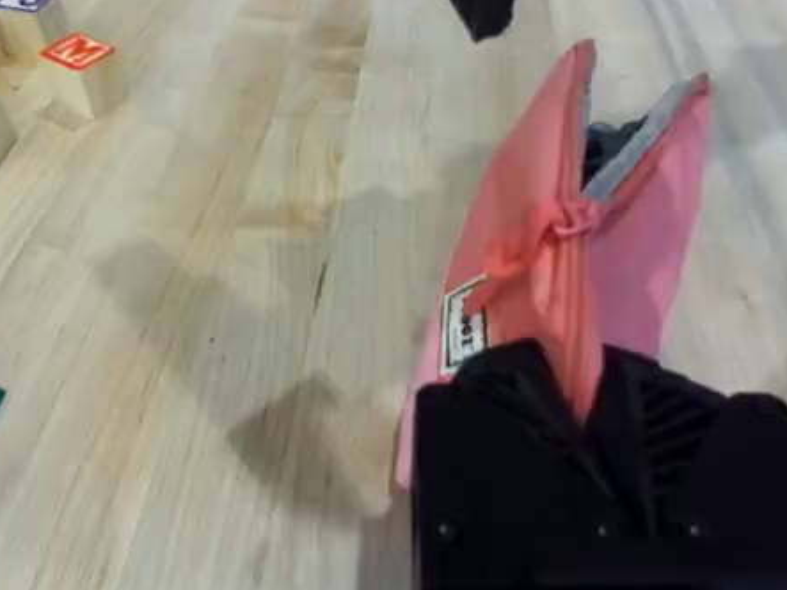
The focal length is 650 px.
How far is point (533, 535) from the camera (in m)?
0.12
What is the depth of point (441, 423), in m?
0.15
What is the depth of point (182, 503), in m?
0.23
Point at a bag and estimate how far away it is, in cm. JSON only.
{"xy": [562, 276], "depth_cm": 18.5}
